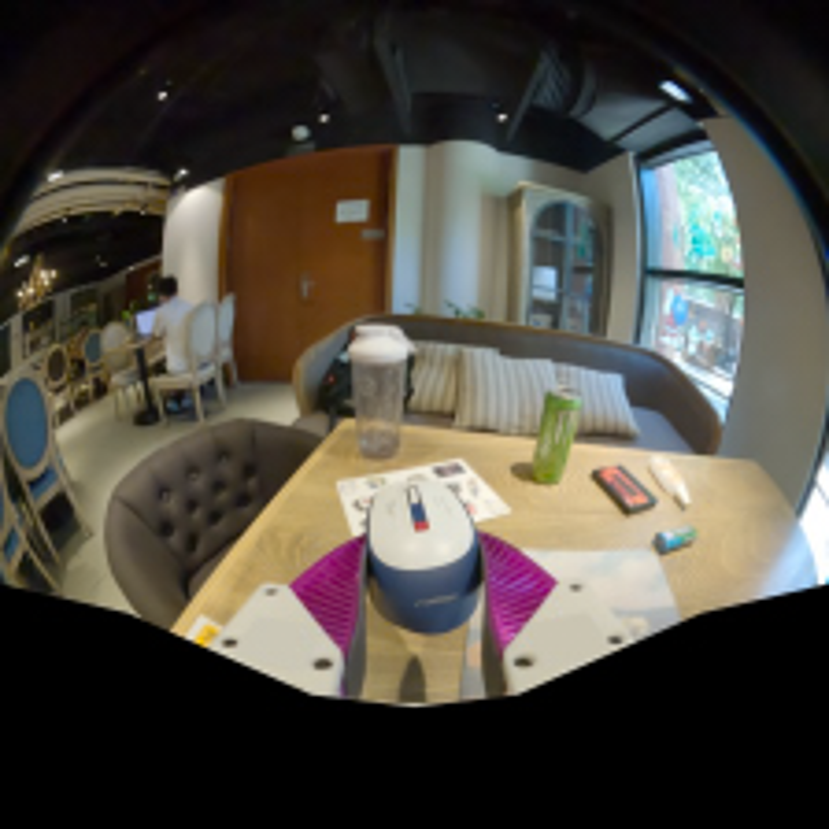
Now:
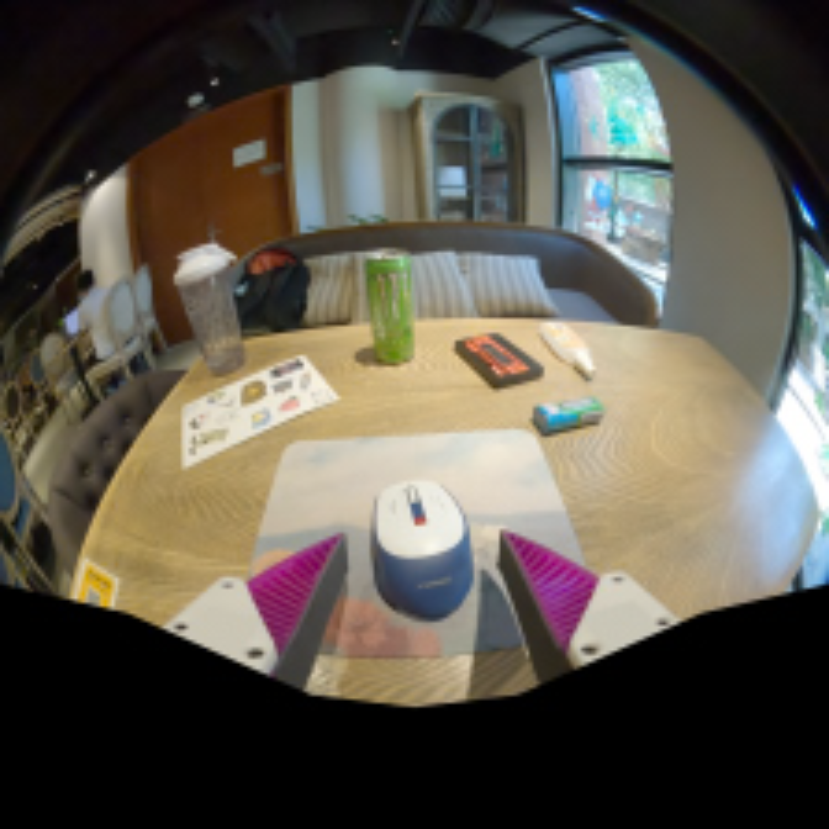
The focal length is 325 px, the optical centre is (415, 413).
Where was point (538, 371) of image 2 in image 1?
[653, 503]
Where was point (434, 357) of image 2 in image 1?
[577, 481]
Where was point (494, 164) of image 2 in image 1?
[580, 265]
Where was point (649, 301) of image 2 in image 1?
[716, 426]
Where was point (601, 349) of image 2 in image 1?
[690, 481]
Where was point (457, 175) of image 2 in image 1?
[549, 276]
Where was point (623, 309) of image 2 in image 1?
[692, 431]
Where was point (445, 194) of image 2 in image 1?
[537, 295]
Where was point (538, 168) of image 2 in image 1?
[623, 276]
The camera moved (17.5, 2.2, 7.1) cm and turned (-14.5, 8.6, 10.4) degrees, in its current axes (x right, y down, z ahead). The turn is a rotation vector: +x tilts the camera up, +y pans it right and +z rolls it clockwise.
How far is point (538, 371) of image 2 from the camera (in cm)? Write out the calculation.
In image 1: (653, 503)
Lens distortion: too large to triangulate
Depth ~ 41.0 cm
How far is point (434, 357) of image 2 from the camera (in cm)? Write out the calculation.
In image 1: (577, 481)
Lens distortion: too large to triangulate
Depth ~ 47.0 cm
